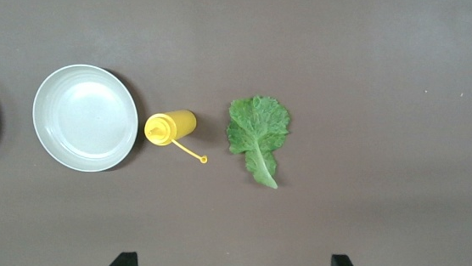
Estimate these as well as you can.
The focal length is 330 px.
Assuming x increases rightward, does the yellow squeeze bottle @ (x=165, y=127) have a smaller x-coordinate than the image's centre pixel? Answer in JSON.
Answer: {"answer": "yes"}
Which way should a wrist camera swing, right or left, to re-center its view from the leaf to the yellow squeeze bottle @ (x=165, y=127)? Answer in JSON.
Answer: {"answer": "left"}
